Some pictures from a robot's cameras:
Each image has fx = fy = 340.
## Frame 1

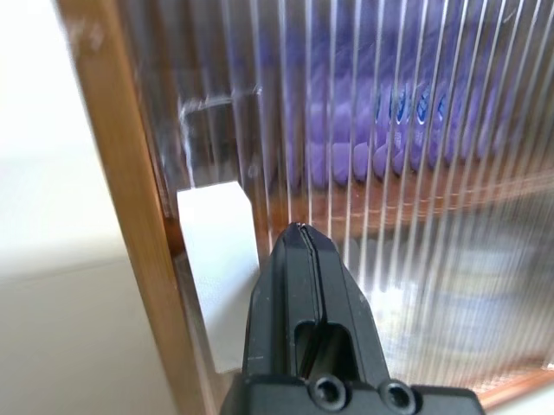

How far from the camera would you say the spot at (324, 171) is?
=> 10.8 cm
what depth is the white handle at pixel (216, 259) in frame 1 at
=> 8.7 cm
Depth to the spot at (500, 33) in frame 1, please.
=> 11.0 cm
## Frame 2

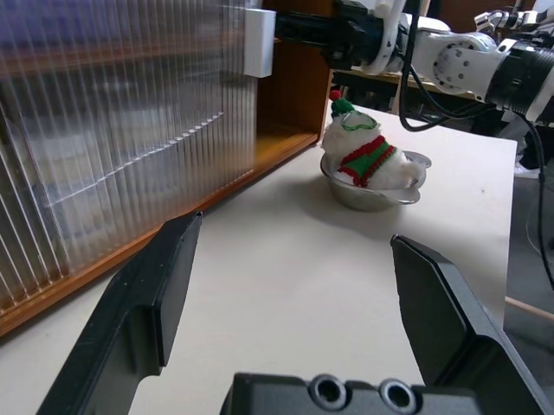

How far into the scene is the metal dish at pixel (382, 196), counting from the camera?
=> 35.6 cm
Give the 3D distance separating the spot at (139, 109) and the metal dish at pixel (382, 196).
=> 24.4 cm
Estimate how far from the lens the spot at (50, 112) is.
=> 19.3 cm
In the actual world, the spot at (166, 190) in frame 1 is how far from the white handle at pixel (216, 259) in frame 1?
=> 2.8 cm
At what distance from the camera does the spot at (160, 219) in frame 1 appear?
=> 9.2 cm
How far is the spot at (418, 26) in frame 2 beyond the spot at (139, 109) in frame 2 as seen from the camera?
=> 9.3 cm
